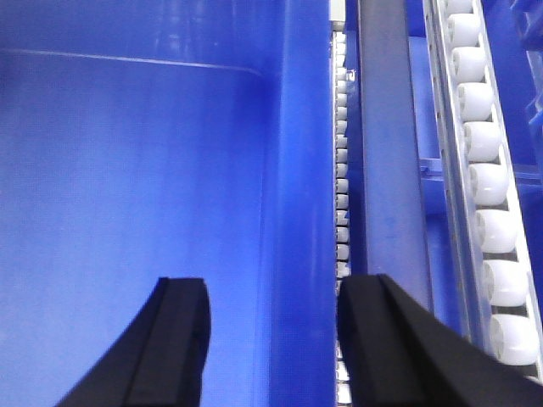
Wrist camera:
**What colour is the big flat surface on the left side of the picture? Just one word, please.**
Blue

**Guess how far the spot at x=529, y=313 is from the lens. Answer in centimetres. Digits only.**
26.5

**Can you tell how far the grey rail near x=390, y=170 is from the camera? Answer in centimetres. Digits only.**
27.9

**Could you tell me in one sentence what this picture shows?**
Two dark gripper fingers reach over smooth blue surfaces, with strips of small white rollers running alongside on the right.

**Am I right that the spot at x=62, y=182 is closer to the camera than the spot at x=472, y=389, or not?**
No

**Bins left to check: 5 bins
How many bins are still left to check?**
5 bins

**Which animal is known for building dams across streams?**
The beaver

**Depth to the spot at x=24, y=168, please. Answer in centimetres. Digits only.**
28.3

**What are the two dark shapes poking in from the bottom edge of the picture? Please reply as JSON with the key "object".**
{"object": "gripper fingers"}

